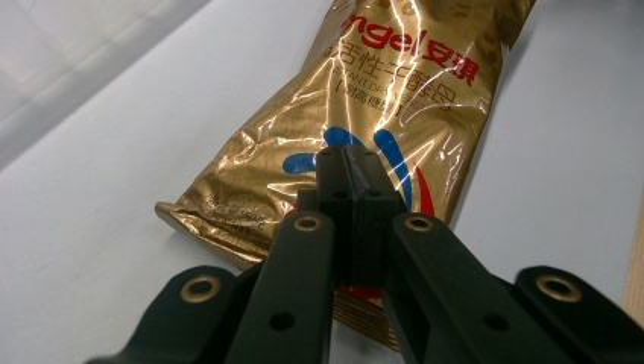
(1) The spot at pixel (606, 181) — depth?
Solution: 5.4 in from the camera.
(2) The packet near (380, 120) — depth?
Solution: 4.5 in from the camera.
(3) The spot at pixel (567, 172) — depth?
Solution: 5.5 in from the camera.
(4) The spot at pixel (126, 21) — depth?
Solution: 7.1 in from the camera.
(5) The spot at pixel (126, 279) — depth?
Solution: 4.7 in from the camera.
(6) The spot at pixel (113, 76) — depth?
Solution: 6.6 in from the camera.
